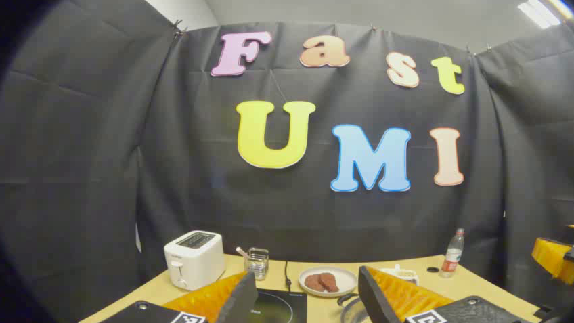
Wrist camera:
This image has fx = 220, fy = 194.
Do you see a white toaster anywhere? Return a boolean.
true
